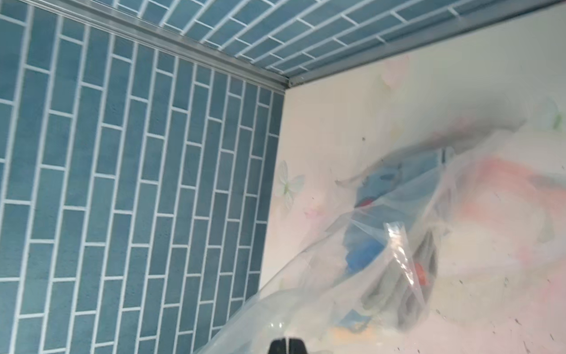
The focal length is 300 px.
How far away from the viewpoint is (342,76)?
0.585 meters

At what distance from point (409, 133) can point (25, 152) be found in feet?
2.069

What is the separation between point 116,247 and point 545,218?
671mm

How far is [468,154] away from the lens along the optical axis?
14.20 inches

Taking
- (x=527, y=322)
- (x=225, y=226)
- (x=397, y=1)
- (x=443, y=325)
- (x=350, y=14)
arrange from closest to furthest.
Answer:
1. (x=527, y=322)
2. (x=443, y=325)
3. (x=397, y=1)
4. (x=350, y=14)
5. (x=225, y=226)

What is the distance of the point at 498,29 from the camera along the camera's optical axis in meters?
0.371

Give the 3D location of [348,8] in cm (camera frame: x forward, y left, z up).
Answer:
(44.5, -9.7, 23.1)

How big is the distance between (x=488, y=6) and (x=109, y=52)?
62.3 cm

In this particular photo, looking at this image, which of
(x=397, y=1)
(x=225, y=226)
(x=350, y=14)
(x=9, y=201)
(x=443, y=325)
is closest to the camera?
(x=443, y=325)

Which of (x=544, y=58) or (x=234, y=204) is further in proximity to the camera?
(x=234, y=204)

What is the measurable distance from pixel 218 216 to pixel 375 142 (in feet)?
1.313

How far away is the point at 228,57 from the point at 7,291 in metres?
0.581

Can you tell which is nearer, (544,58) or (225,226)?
(544,58)

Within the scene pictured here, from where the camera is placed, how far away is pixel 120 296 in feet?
1.973

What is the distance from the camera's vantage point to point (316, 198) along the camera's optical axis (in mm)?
599

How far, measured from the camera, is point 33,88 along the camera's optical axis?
1.669 ft

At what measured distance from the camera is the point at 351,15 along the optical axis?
0.461m

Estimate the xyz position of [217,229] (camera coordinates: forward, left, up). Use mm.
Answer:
(715, 155, -117)

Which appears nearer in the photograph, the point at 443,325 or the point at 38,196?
the point at 443,325

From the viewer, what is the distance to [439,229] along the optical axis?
387 mm

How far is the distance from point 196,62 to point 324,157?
345 mm

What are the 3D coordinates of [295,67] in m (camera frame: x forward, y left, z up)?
(0.694, -0.029, 0.233)

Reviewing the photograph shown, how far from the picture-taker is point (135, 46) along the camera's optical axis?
1.963 feet
